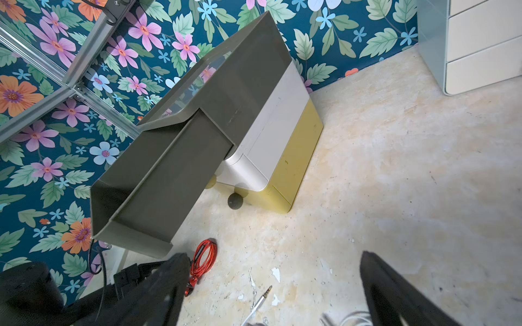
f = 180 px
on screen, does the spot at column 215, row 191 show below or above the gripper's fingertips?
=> above
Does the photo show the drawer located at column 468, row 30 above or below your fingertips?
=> above
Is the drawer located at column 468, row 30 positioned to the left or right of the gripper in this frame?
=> right
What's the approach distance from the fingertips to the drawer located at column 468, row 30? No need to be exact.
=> 20 cm
